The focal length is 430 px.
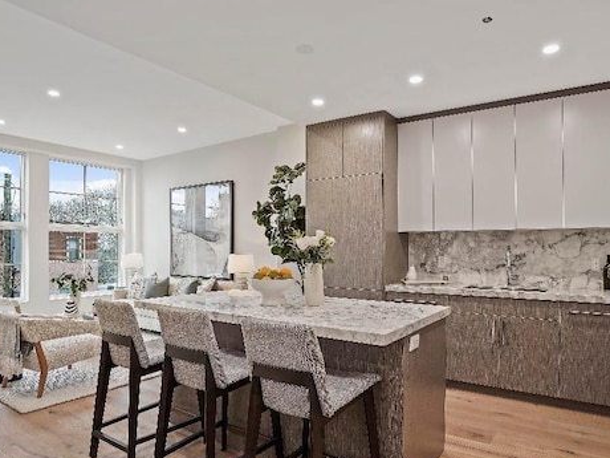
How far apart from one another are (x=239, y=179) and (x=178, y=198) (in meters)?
1.44

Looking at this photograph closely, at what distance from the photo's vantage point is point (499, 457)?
2.59 metres

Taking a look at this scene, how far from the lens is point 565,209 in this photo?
12.1 ft

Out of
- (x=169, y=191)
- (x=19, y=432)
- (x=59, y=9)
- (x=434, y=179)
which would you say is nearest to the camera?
(x=59, y=9)

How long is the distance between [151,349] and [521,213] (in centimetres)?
332

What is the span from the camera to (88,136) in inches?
252

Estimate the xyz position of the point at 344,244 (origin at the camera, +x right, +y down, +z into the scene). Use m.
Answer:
(0.42, 0.17, 4.54)

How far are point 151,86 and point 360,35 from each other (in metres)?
2.49

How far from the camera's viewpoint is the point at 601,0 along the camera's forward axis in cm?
242

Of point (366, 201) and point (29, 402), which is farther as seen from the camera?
point (366, 201)

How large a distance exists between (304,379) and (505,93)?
331 centimetres

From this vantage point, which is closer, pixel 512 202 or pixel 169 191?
pixel 512 202

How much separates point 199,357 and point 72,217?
6.16 meters

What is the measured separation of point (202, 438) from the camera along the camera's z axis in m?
2.89

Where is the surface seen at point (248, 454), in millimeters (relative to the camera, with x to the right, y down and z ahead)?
(-249, 1007, 1888)

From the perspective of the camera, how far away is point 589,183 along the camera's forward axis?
3592mm

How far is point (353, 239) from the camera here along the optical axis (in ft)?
14.7

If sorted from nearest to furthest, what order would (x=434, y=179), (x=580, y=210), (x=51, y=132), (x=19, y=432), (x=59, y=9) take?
(x=59, y=9)
(x=19, y=432)
(x=580, y=210)
(x=434, y=179)
(x=51, y=132)

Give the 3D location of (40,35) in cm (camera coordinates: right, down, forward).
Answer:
(-199, -146, 344)

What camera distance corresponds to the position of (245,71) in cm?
348

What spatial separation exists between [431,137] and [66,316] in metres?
4.46

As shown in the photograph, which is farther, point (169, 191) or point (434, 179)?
point (169, 191)

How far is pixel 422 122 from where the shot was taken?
449 centimetres
